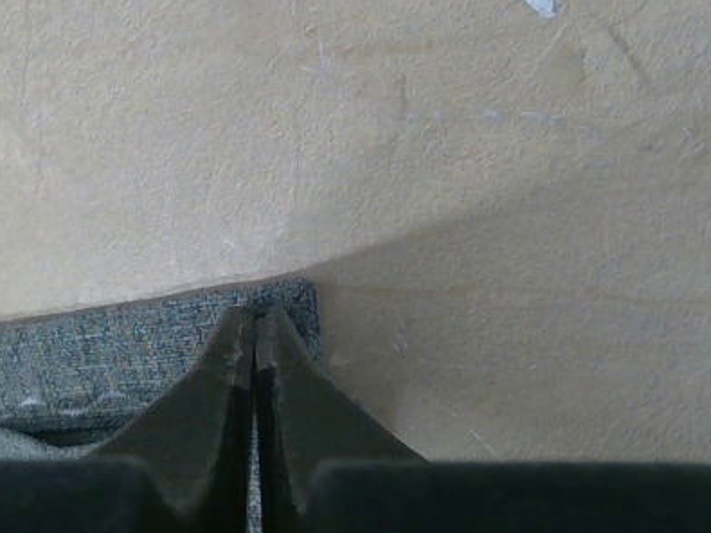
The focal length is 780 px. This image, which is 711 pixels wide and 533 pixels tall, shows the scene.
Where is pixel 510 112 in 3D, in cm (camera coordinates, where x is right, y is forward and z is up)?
(2.6, 13.7, 2.6)

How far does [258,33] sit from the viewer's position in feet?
0.474

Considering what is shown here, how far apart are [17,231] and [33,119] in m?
0.025

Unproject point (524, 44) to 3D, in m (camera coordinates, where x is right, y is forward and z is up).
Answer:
(0.028, 0.134, 0.037)

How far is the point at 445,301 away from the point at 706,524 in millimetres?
111

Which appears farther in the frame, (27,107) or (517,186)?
(27,107)

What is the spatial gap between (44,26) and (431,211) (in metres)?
0.089

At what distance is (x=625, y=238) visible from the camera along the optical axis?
0.447ft

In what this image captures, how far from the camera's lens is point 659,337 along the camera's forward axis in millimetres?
138

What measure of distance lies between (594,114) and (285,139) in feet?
0.178

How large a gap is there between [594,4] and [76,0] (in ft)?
0.323

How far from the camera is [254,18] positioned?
0.144 metres

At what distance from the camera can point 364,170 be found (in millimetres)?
145

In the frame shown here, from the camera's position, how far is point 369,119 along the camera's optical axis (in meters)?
0.143

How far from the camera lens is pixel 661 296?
0.449ft

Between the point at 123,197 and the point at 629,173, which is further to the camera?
the point at 123,197

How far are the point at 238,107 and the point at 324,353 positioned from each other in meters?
0.051

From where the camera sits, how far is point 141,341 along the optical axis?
6.42 inches

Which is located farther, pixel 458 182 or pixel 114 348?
pixel 114 348

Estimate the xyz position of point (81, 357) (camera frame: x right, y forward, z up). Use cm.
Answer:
(-6.1, 16.7, -2.0)

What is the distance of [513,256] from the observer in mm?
141
